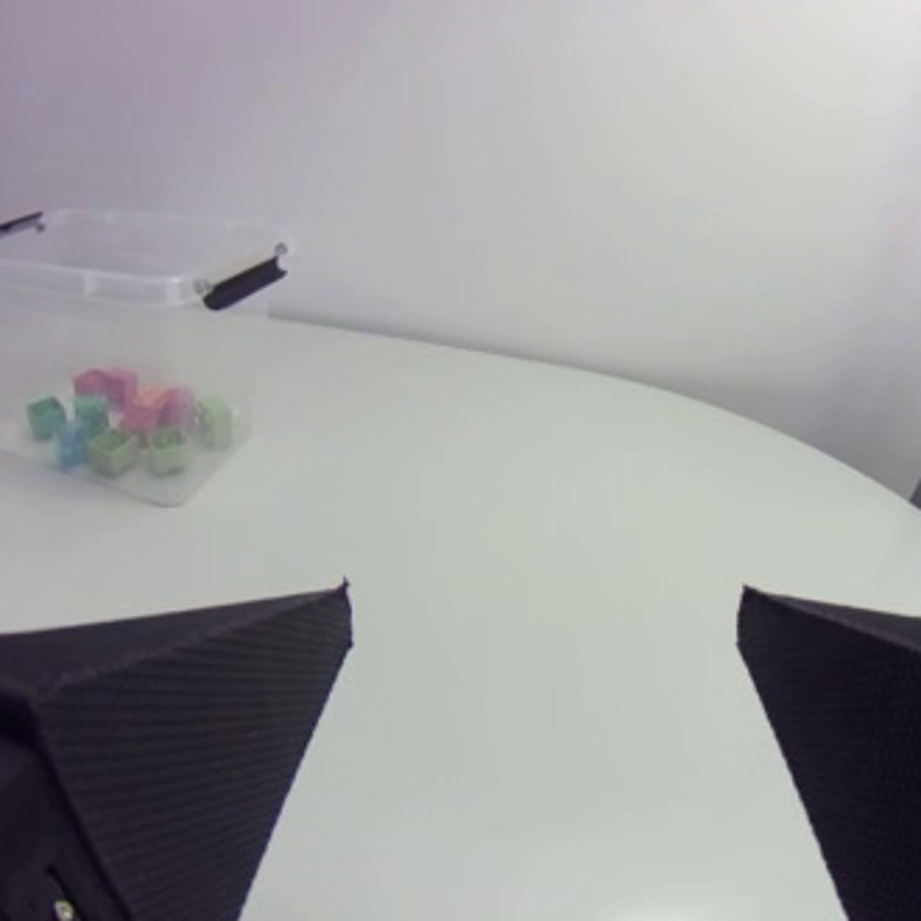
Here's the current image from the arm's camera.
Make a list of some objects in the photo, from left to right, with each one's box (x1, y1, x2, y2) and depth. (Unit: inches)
small colored cube: [28, 396, 67, 441], 14.6 in
small colored cube: [56, 421, 95, 472], 15.0 in
small colored cube: [73, 394, 109, 438], 14.3 in
small colored cube: [87, 430, 140, 477], 15.1 in
small colored cube: [100, 368, 140, 407], 13.8 in
small colored cube: [120, 388, 165, 435], 14.2 in
small colored cube: [148, 427, 190, 474], 15.0 in
small colored cube: [159, 388, 195, 427], 14.6 in
small colored cube: [198, 396, 234, 449], 17.3 in

